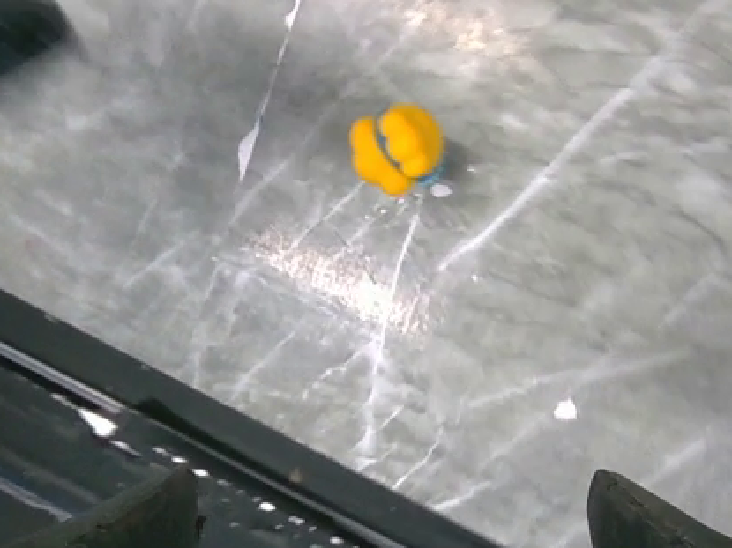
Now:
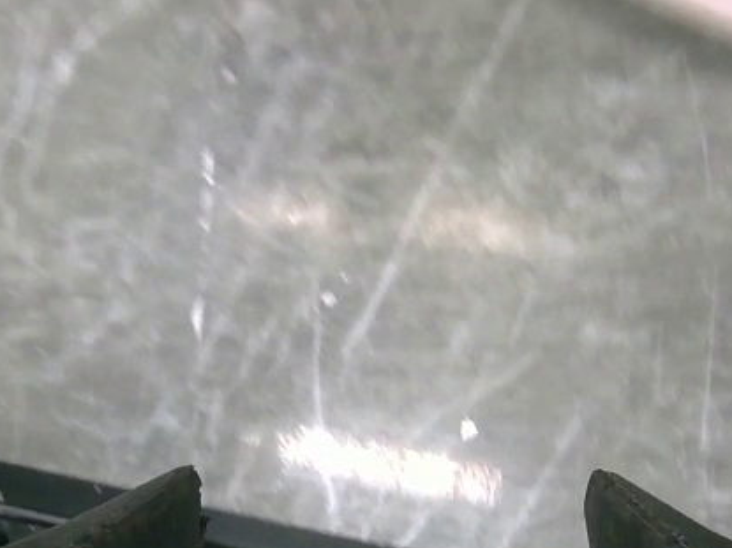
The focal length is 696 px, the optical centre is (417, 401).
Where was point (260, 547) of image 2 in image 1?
[253, 449]
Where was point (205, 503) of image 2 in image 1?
[200, 387]
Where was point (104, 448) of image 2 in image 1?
[74, 278]
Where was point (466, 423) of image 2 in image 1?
[566, 404]
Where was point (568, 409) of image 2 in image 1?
[696, 427]
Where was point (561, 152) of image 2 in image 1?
out of view
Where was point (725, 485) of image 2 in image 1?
out of view
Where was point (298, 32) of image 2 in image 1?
out of view
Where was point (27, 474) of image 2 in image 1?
out of view
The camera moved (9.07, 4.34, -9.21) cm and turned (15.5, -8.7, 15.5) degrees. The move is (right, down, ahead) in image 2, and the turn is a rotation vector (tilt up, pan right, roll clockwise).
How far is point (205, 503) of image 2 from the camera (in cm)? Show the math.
Match in image 1: (200, 387)
Lens distortion: small
With the camera's turn undone = (200, 387) rotated by (-15.5, 8.7, -15.5) degrees = (334, 620)
Shift in x = 334 - 205 = 129 px
Pixels from centre = 334 - 417 = -83 px
Depth = (focal length * move right - pixels from centre * move ahead) / shift = (696 * 9.07 - (-83) * (-9.21)) / 129 = (6312.72 - 764.43) / 129 = 5548.29 / 129 = 43.0 cm
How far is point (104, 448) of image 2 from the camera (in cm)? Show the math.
Match in image 1: (74, 278)
Lens distortion: small
With the camera's turn undone = (74, 278) rotated by (-15.5, 8.7, -15.5) degrees = (201, 545)
Shift in x = 201 - 104 = 97 px
Pixels from centre = 201 - 417 = -216 px
Depth = (focal length * move right - pixels from centre * move ahead) / shift = (696 * 9.07 - (-216) * (-9.21)) / 97 = (6312.72 - 1989.36) / 97 = 4323.36 / 97 = 44.6 cm
